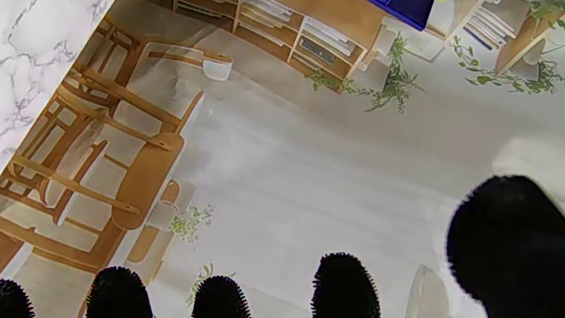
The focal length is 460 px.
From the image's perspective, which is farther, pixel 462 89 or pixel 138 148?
pixel 462 89

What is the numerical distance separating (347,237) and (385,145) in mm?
199

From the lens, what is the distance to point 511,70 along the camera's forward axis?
102.3 cm

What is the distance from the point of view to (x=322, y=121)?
835mm

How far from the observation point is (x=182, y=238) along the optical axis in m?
0.668

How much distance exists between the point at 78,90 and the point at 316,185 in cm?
41.5

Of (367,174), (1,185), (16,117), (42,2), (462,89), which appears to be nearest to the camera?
(42,2)

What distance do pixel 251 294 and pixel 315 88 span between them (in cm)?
39.9

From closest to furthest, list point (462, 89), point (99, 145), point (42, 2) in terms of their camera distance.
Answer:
point (42, 2)
point (99, 145)
point (462, 89)

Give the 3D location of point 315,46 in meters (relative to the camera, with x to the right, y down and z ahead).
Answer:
(0.056, -0.204, 0.871)

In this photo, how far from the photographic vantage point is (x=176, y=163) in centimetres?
72.8

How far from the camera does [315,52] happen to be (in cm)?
86.9

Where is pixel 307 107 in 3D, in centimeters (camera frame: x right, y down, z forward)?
(4.1, -8.9, 83.8)

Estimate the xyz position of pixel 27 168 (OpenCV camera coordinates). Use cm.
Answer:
(-36.6, 1.4, 63.0)

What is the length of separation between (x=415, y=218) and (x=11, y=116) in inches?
23.73

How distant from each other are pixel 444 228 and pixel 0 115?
25.57 inches

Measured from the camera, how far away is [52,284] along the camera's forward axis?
586mm

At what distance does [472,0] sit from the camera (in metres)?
1.035

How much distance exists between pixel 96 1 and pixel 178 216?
34.1 cm

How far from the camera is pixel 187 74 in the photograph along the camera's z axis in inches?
31.02

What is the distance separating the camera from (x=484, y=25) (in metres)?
1.021

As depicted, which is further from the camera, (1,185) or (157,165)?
(157,165)

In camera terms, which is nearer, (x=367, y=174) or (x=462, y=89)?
(x=367, y=174)
